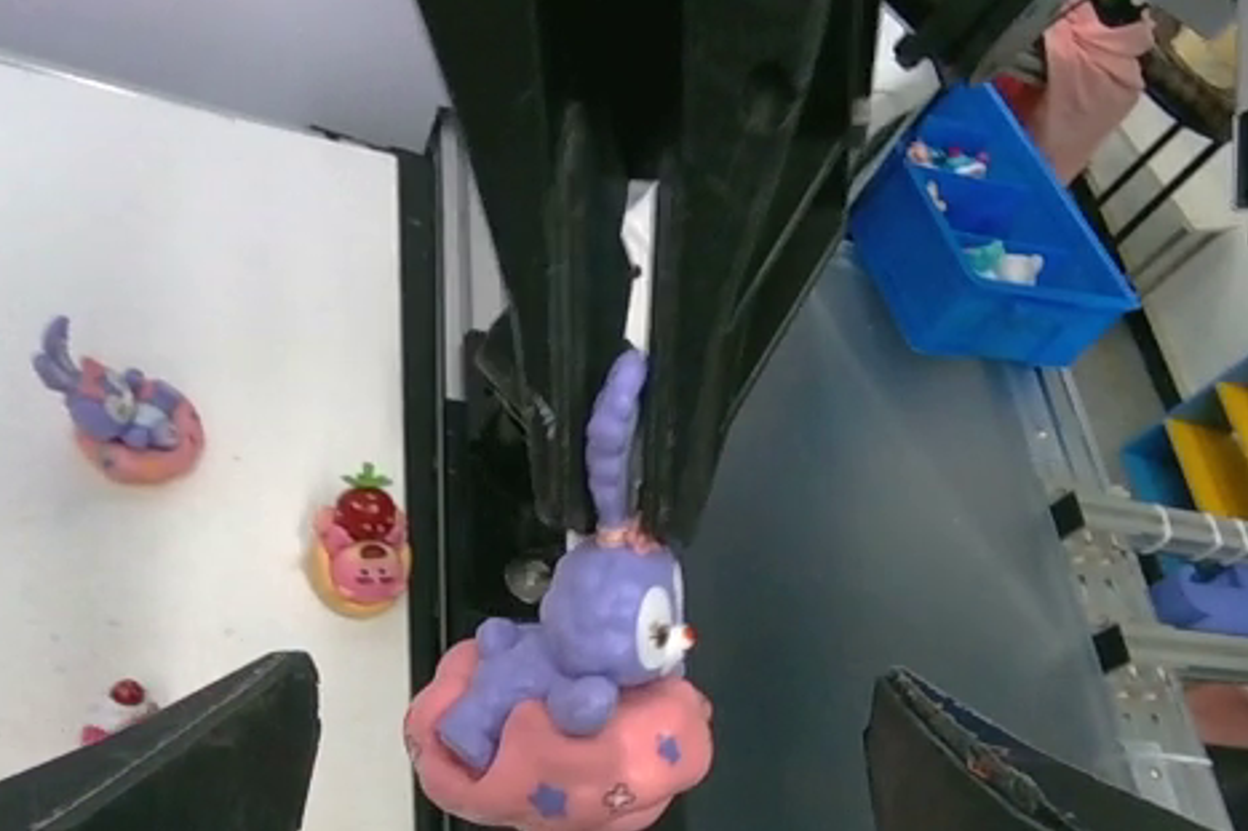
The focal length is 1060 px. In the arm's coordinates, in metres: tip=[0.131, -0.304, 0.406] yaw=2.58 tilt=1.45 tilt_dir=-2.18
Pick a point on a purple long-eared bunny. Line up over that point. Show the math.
Purple long-eared bunny: at (607, 634)
Going straight down, the gripper lands at: (473, 807)
Offset right in the picture ~ 0.014 m
Offset up in the picture ~ 0.025 m
Picture right, in the arm's axes = (cos(yaw), sin(yaw)) = (cos(2.58), sin(2.58)) = (-0.846, 0.533)
Picture up, in the arm's axes = (-sin(yaw), cos(yaw)) = (-0.533, -0.846)
Move = offset right * picture right + offset up * picture up = 0.014 * (-0.846, 0.533) + 0.025 * (-0.533, -0.846) = (-0.025, -0.014) m
New position = tip + move = (0.131, -0.304) + (-0.025, -0.014) = (0.106, -0.318) m
Distance to move = sqrt((-0.025)**2 + (-0.014)**2) = 0.029 m
Lined up already (within 0.02 m)? 0.029 >= 0.02, so no
